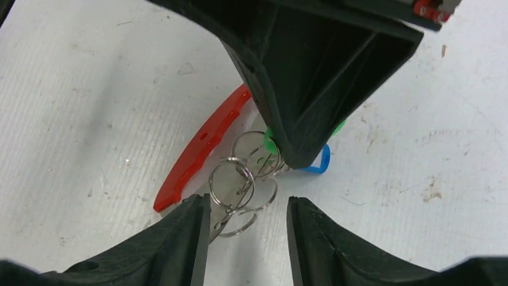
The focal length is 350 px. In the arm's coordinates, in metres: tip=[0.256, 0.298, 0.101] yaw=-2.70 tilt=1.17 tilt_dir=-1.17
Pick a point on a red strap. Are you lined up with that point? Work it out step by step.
Red strap: at (208, 136)
Spot straight below the gripper: (237, 229)
Error right in the image ~ -0.021 m
Error up in the image ~ 0.060 m
Image right, in the arm's axes = (cos(yaw), sin(yaw)) = (cos(-2.70), sin(-2.70)) = (-0.904, -0.427)
Image up, in the arm's axes = (-sin(yaw), cos(yaw)) = (0.427, -0.904)
Move = error right * image right + error up * image up = -0.021 * (-0.904, -0.427) + 0.060 * (0.427, -0.904) = (0.045, -0.045) m
Goal = tip + move = (0.256, 0.298) + (0.045, -0.045) = (0.301, 0.253) m
Length of the move = sqrt(0.045**2 + (-0.045)**2) = 0.064 m
Lined up (within 0.02 m)? 0.064 >= 0.02, so no
